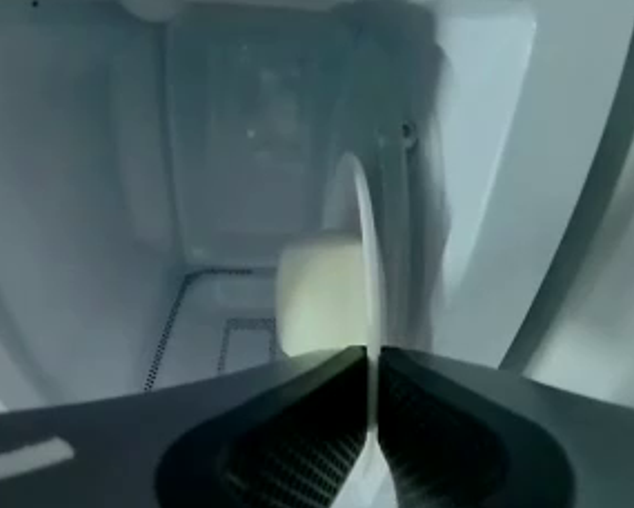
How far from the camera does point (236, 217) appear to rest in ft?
1.274

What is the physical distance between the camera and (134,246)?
0.337 metres

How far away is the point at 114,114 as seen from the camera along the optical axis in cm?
26.7

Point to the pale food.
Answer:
(317, 295)

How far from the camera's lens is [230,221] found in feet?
1.285

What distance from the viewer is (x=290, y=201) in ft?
1.224

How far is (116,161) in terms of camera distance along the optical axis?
11.32 inches

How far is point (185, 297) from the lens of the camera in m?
0.397

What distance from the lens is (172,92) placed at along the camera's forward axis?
31.0 cm
